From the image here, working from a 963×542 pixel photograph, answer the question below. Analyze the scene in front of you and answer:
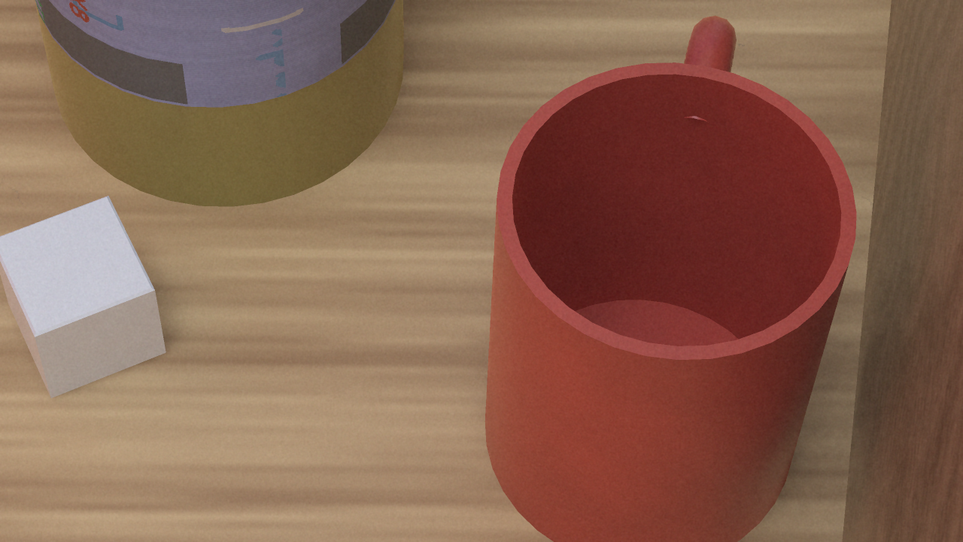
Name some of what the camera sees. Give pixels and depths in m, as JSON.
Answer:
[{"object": "mug", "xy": [663, 258], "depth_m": 0.525}]

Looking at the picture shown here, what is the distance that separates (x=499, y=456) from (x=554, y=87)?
11.2 centimetres

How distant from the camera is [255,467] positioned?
1.703 ft

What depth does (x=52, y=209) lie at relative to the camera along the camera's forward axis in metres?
0.556

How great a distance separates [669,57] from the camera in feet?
1.920

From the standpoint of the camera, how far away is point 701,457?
46.6 centimetres

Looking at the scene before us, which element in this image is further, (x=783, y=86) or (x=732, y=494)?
(x=783, y=86)

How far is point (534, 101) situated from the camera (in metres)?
0.577

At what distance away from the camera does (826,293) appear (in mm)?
441

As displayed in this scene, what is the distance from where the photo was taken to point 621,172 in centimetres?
49.6

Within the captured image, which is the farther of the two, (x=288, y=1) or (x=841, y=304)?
(x=841, y=304)

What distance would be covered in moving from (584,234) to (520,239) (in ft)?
0.097

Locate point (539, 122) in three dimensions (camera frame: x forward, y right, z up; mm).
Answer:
(461, 12, 30)

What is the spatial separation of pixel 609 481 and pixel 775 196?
2.74 inches

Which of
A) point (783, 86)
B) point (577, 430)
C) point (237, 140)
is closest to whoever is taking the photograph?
point (577, 430)

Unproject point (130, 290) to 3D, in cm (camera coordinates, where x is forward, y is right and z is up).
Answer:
(51.0, -7.8, -0.4)

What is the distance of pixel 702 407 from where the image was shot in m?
0.448

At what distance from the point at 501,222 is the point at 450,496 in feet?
0.300
